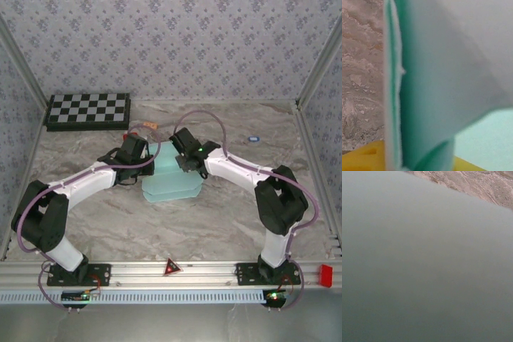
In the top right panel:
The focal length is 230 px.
I'd like to know the distance between point (373, 146) and point (361, 133). Measure in m. No need to be exact.
approx 0.10 m
Work out how far point (373, 146) is from the camera's viewpoint. Measure in m. No need to be exact.
Around 0.08 m.
0.1 m: is point (361, 133) farther than that from the camera? (yes/no)
yes
Checking: how far is point (368, 39) from point (379, 137) (m)? No need to be exact.
That's roughly 0.08 m.
Report the depth value at point (372, 5). Measure in m. No need to be exact.
Its depth is about 0.19 m.
Say the depth of point (349, 88). Measure in m. No need to be exact.
The depth is 0.17 m.
From the camera, how far is point (351, 145) (m)? No need to be exact.
About 0.17 m from the camera.
Camera-to-point (379, 137) range (m)? No need to be exact.
0.18 m or so.
